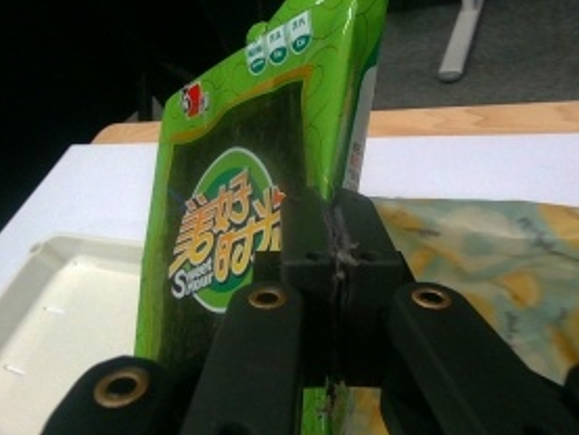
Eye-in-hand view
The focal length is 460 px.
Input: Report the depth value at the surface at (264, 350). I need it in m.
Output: 0.062 meters, roughly.
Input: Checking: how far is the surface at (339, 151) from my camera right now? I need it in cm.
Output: That's 11.0 centimeters.
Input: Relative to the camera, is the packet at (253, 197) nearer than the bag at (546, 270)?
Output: Yes.
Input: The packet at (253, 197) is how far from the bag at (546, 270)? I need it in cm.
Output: Roughly 18.7 centimeters in a straight line.
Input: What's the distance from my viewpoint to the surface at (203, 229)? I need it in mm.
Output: Roughly 167 millimeters from the viewpoint.
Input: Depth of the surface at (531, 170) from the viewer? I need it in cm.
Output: It's 36.6 centimeters away.
